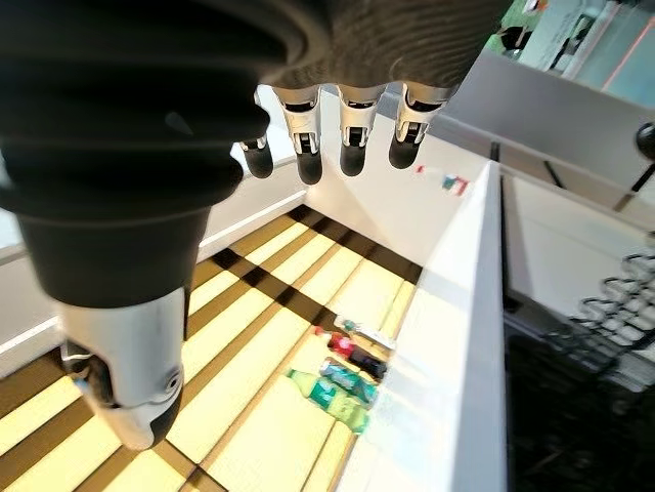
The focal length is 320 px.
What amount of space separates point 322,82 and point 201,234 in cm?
5.9

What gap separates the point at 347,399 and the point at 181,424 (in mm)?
453

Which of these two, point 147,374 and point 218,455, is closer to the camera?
point 147,374

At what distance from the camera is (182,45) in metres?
0.05

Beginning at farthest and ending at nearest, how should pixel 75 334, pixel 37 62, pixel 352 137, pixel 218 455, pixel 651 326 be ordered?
pixel 218 455
pixel 651 326
pixel 352 137
pixel 75 334
pixel 37 62

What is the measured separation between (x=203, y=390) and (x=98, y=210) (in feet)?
3.31

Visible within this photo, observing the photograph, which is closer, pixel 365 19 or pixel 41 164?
pixel 41 164

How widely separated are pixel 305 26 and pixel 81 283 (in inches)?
2.50

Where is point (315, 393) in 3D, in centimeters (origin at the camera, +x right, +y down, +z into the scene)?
(0.9, 37.9, 93.4)

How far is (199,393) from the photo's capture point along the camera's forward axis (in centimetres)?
93.3

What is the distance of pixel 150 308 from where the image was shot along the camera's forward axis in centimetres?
6.5

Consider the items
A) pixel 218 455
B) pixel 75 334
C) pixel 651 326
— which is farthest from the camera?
pixel 218 455

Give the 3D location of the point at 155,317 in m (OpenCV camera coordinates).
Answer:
(-0.032, 0.011, 0.066)

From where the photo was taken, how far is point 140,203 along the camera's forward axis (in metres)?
0.05

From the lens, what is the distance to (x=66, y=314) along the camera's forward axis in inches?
2.47

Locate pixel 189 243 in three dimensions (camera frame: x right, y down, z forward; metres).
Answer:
(-0.024, -0.004, 0.065)

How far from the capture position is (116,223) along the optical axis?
5.3cm

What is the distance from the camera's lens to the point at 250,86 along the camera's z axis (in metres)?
0.06

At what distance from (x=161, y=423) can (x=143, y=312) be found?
3.5cm

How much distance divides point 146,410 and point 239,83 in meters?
0.07

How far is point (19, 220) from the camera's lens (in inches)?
2.09

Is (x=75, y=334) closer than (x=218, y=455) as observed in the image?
Yes

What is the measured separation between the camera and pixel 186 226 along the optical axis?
0.06 m
